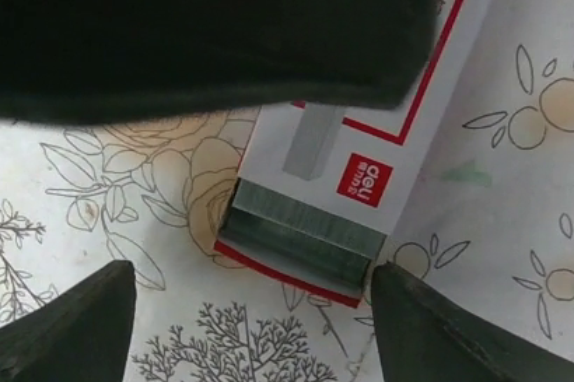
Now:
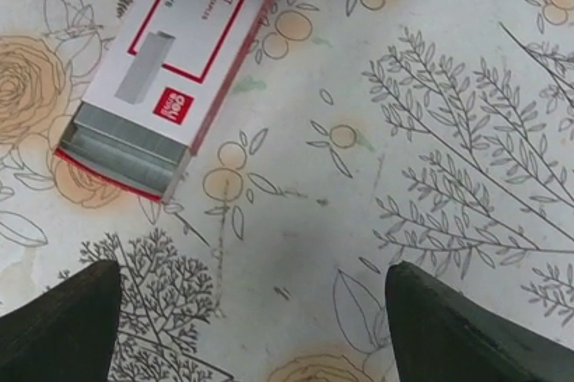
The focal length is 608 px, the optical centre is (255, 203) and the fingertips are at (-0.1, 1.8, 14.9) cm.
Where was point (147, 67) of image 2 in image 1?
[323, 128]
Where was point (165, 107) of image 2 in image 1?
[354, 182]
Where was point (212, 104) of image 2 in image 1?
[417, 176]
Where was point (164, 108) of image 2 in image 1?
[352, 184]
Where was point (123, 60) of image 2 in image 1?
[289, 116]
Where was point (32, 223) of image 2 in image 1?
[152, 261]
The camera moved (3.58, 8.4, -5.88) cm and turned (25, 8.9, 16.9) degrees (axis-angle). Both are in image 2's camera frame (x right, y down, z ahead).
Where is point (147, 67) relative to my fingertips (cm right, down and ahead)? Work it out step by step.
Match in image 1: (323, 128)
Lens distortion: small
Corrected for the turn = (323, 128) rotated by (-25, -8.9, -16.9) degrees = (244, 393)
Parallax in y = 393 - 67 = 326 px
Pixels from centre = 393 - 203 = 190 px
Depth = (focal length * move down - pixels from centre * move ahead) / parallax = (608 * 8.4 - 190 * (-5.88)) / 326 = (5107.2 - (-1117.2)) / 326 = 6224.4 / 326 = 19.1 cm
Right of the camera = (x - centre x) * depth / focal length = (147 - 255) * 19.1 / 608 = -3.4 cm
Down from the camera = (y - centre y) * depth / focal length = (67 - 203) * 19.1 / 608 = -4.3 cm
Offset = (right, down, depth) - fingertips = (-3.4, -4.3, 19.1) - (-0.1, 1.8, 14.9) = (-3.3, -6.1, 4.2) cm
Is that point where the fingertips would close? no
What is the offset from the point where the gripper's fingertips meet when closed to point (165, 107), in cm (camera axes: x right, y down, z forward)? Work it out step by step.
Match in image 1: (354, 182)
Lens distortion: small
Corrected for the turn = (354, 182) rotated by (-25, -8.9, -16.9) degrees = (293, 440)
Parallax in y = 440 - 107 = 333 px
Pixels from centre = 440 - 203 = 237 px
Depth = (focal length * move down - pixels from centre * move ahead) / parallax = (608 * 8.4 - 237 * (-5.88)) / 333 = (5107.2 - (-1393.56)) / 333 = 6500.76 / 333 = 19.5 cm
Right of the camera = (x - centre x) * depth / focal length = (165 - 255) * 19.5 / 608 = -2.9 cm
Down from the camera = (y - centre y) * depth / focal length = (107 - 203) * 19.5 / 608 = -3.1 cm
Offset = (right, down, depth) - fingertips = (-2.9, -3.1, 19.5) - (-0.1, 1.8, 14.9) = (-2.8, -4.9, 4.6) cm
Is that point where the fingertips would close? no
